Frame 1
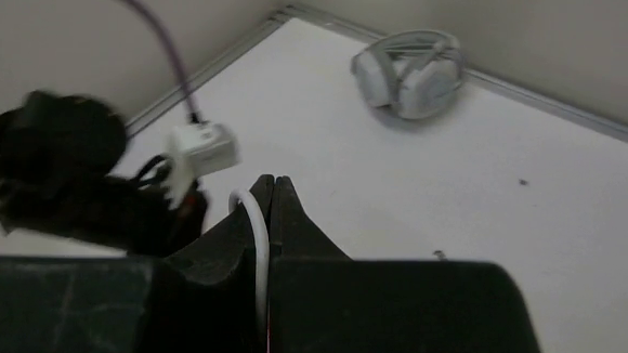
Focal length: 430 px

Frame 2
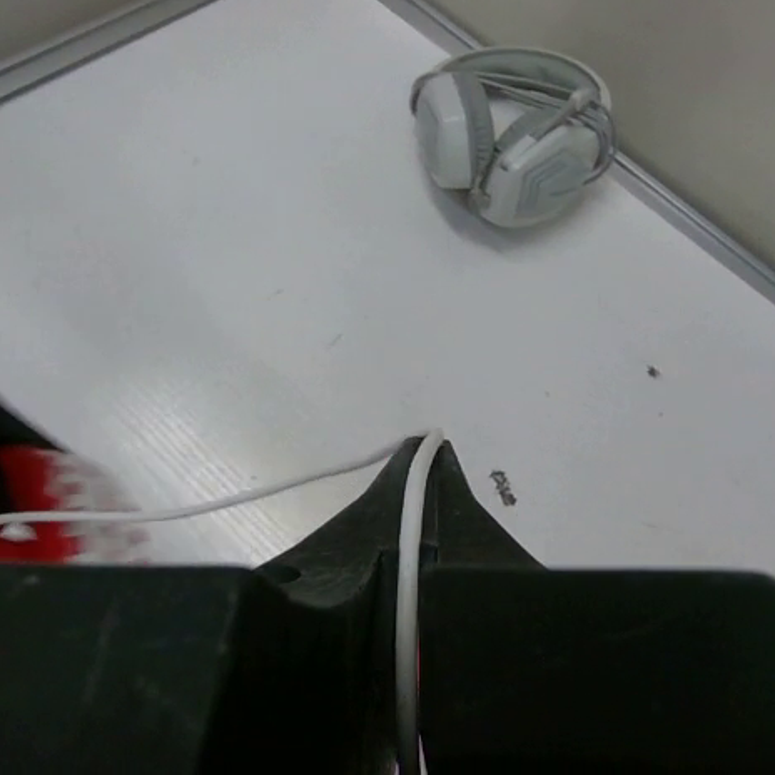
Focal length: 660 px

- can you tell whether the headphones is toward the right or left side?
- Right.
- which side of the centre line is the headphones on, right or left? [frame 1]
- Right.
